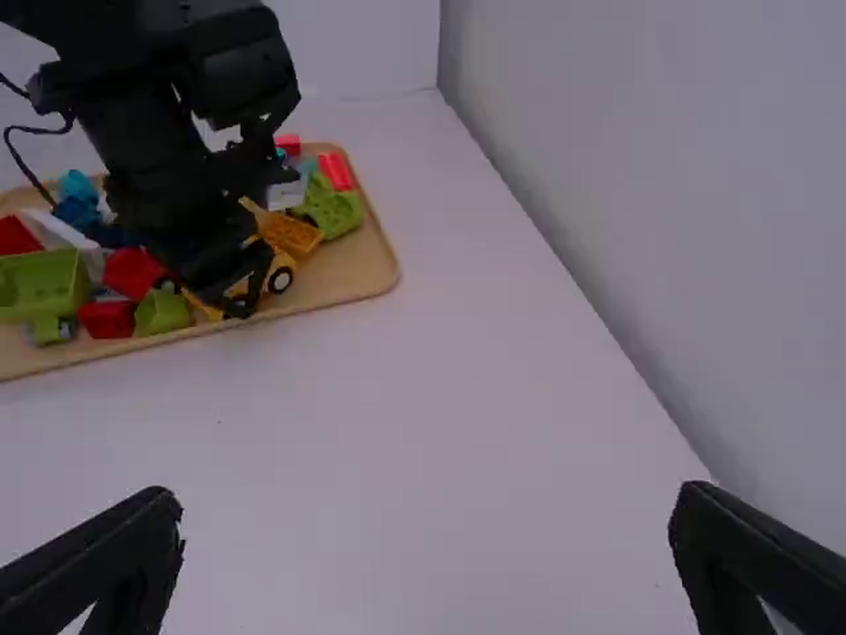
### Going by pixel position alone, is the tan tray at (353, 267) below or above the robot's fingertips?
above

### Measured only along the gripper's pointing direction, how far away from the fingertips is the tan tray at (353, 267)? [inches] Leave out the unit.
16.5

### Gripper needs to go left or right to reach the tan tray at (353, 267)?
left

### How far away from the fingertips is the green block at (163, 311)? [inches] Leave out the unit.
16.1

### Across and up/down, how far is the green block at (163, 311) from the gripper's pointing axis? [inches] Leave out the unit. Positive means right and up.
[-8.8, -4.3]

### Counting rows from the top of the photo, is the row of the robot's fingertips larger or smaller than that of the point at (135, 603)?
smaller

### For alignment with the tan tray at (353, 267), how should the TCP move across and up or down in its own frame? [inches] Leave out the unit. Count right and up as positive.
[-2.9, -4.1]

